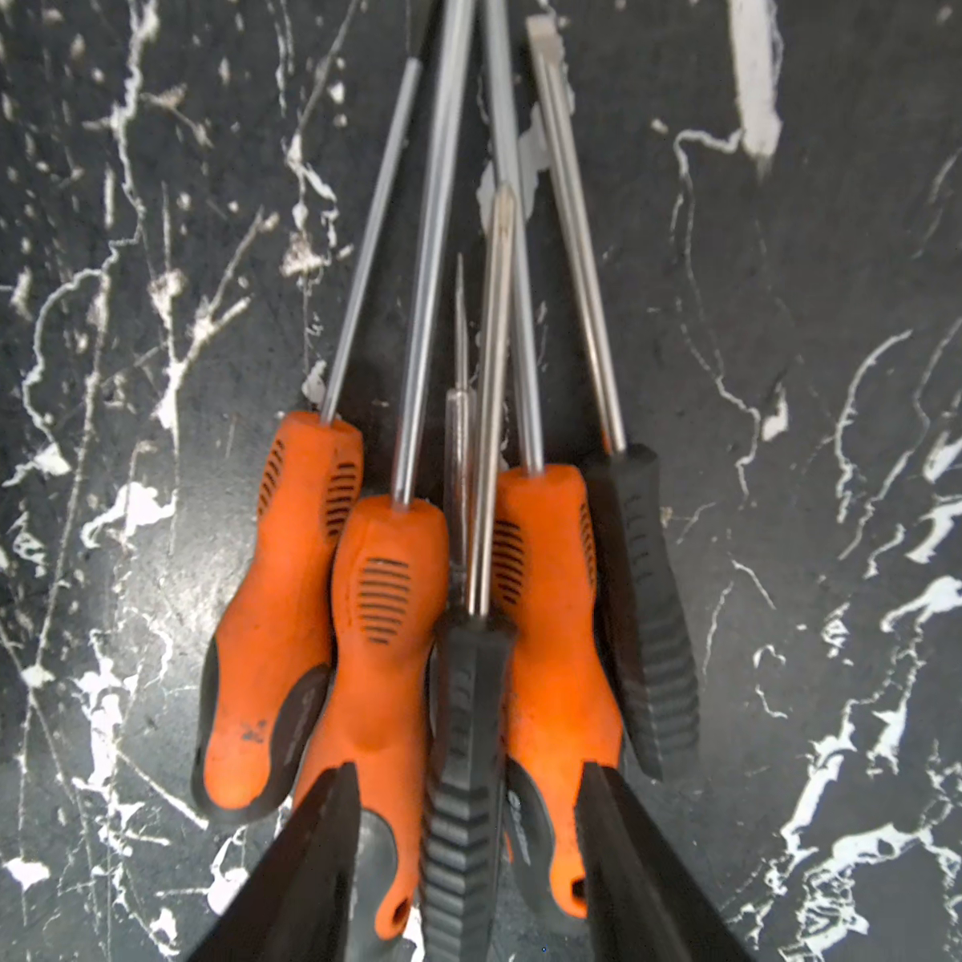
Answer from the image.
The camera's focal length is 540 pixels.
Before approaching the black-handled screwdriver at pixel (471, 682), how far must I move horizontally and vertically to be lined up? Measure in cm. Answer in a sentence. It needs 0.1 centimeters left and 1.2 centimeters up.
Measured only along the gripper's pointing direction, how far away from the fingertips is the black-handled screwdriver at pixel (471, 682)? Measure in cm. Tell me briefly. 1.3 centimeters from the fingertips.
